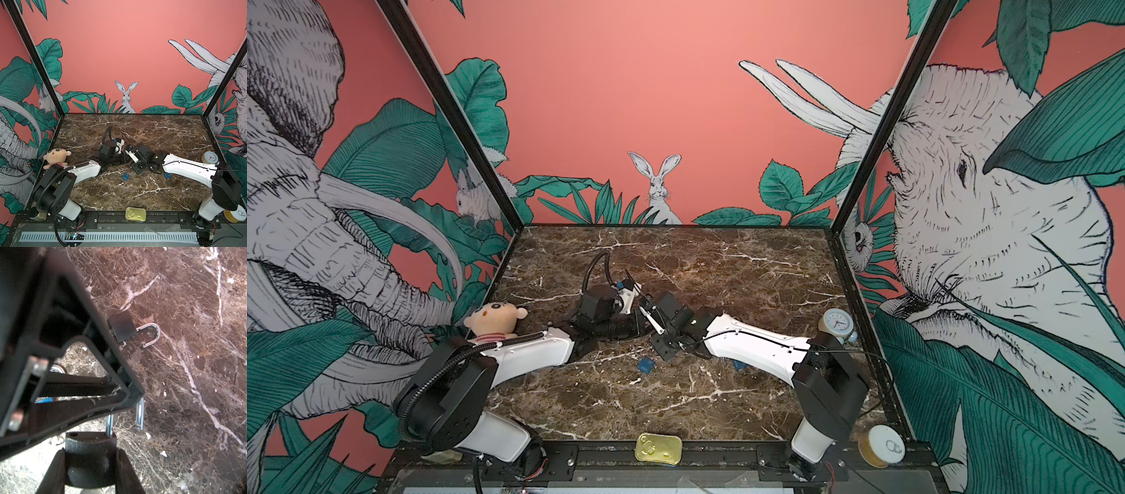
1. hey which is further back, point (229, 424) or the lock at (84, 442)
point (229, 424)
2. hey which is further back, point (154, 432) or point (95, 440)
point (154, 432)
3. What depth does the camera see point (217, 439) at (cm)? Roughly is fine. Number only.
22
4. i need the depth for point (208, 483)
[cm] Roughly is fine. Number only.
21
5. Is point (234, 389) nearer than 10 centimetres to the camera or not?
No.
